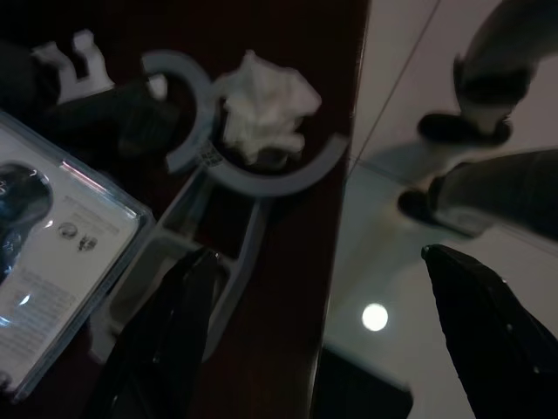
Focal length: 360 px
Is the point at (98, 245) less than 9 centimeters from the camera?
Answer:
No.
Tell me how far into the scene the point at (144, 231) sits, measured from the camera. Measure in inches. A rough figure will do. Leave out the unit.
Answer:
7
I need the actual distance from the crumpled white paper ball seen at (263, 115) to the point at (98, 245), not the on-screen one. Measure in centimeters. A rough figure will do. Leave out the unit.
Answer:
10
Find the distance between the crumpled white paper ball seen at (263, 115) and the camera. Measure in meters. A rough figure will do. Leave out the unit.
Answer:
0.15
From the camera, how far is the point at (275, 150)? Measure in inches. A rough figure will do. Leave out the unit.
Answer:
6
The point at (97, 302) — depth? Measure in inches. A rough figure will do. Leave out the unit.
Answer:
7
